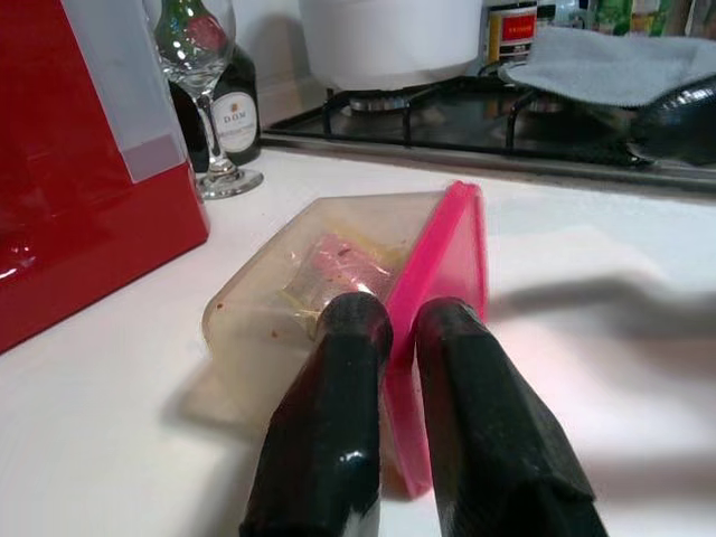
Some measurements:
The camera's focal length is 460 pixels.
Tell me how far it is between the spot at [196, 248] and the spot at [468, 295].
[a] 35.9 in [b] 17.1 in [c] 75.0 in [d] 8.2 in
d
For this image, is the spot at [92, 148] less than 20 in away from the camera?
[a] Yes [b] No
a
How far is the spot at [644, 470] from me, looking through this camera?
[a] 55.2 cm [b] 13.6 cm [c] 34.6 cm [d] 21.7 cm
b
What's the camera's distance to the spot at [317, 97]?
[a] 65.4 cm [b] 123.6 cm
a
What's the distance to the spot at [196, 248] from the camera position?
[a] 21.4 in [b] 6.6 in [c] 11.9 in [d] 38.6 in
c
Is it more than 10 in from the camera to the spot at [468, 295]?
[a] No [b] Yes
a
